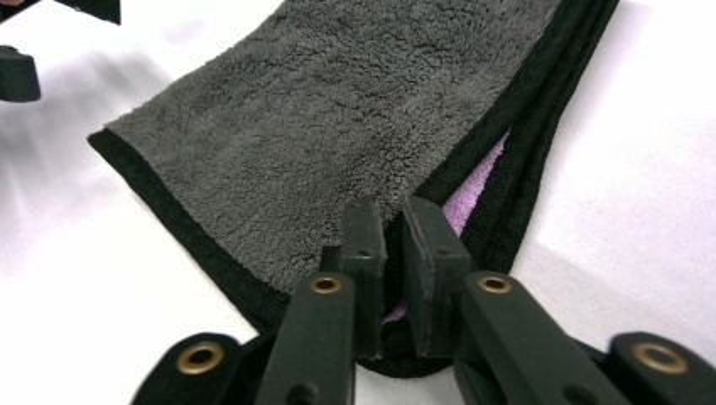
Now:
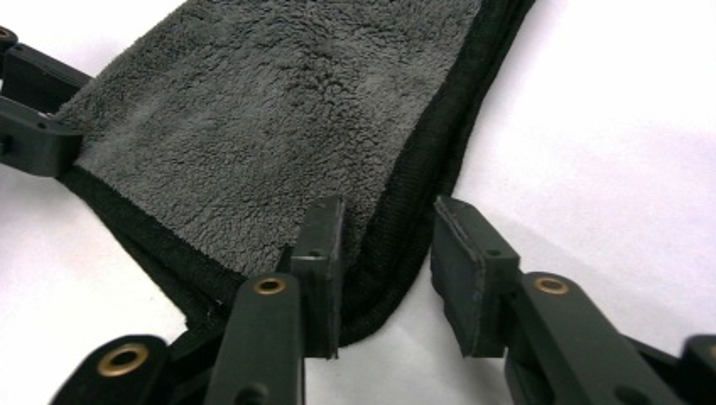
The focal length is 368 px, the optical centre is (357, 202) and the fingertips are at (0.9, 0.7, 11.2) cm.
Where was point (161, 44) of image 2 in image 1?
[222, 62]
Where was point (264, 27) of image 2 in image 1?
[320, 49]
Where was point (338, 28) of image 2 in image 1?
[393, 50]
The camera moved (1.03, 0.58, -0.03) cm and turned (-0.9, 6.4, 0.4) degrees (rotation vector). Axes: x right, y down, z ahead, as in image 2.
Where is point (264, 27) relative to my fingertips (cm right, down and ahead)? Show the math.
In image 1: (320, 49)
Lens distortion: small
Without the rotation = (320, 49) rotated by (0.9, -6.4, -0.4) degrees = (276, 40)
Disparity in y = 40 − 27 = 13 px
Pixels from centre = 40 − 202 = -162 px
Depth = (focal length × move down − pixels from centre × move ahead) / disparity = (368 × 0.58 − (-162) × (-0.03)) / 13 = (213.44 − 4.86) / 13 = 208.58 / 13 = 16.0 cm
Right of the camera = (x − centre x) × depth / focal length = (264 − 357) × 16.0 / 368 = -4.0 cm
Down from the camera = (y − centre y) × depth / focal length = (27 − 202) × 16.0 / 368 = -7.6 cm
From the fingertips = (right, down, depth) − fingertips = (-4.0, -7.6, 16.0) − (0.9, 0.7, 11.2) = (-4.9, -8.3, 4.8) cm
Between the fingers? no
